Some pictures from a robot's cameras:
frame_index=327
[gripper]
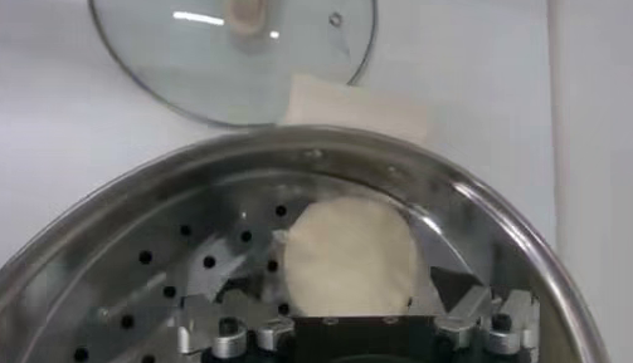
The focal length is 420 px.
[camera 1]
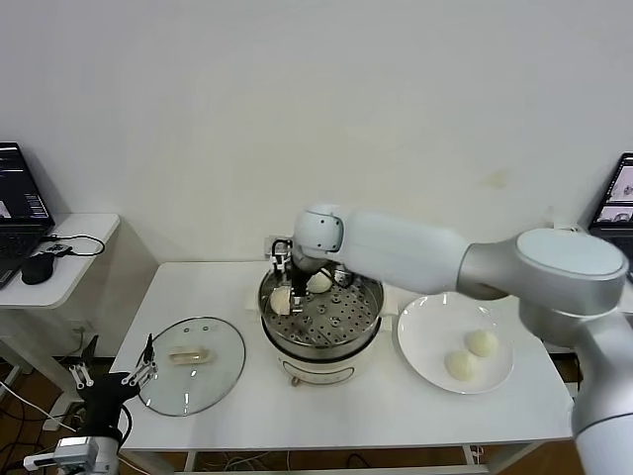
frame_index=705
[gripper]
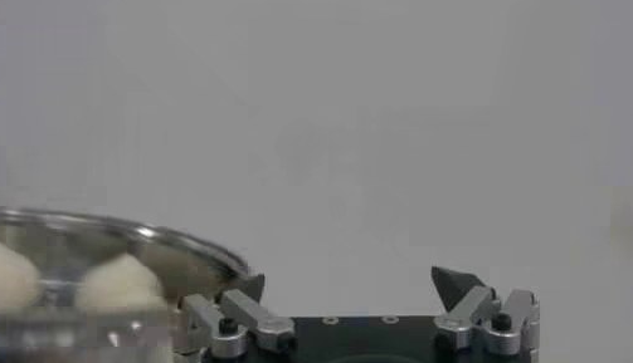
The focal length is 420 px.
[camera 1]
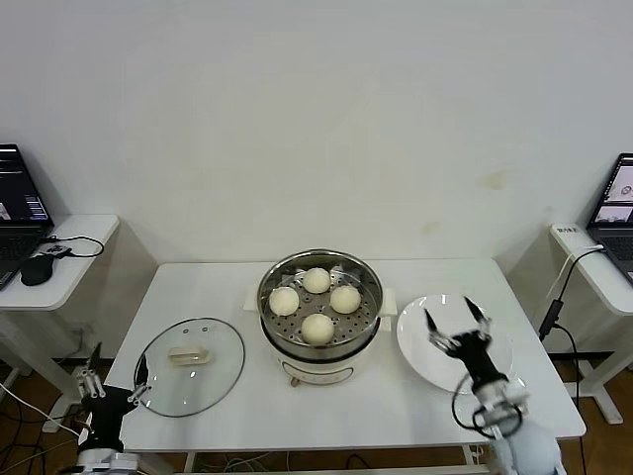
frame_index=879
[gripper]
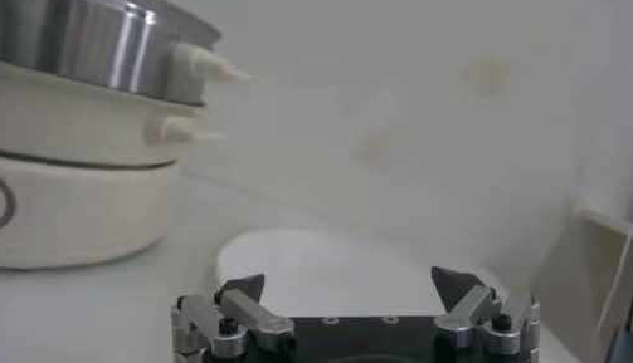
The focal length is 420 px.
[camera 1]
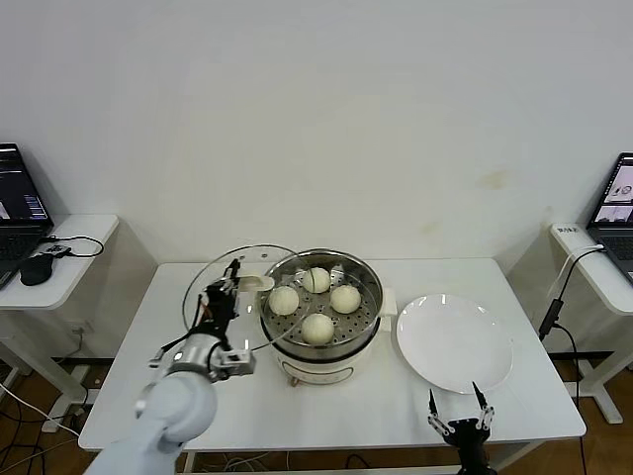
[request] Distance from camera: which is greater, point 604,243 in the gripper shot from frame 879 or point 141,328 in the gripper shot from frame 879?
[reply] Point 604,243 in the gripper shot from frame 879.
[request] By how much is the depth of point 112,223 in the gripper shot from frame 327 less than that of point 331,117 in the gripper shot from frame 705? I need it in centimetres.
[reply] 43.8 cm.
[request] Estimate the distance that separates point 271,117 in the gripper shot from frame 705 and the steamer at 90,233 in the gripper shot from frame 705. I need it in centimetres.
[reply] 31.6 cm.
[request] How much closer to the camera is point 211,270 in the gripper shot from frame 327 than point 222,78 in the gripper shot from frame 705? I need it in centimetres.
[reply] 46.3 cm.
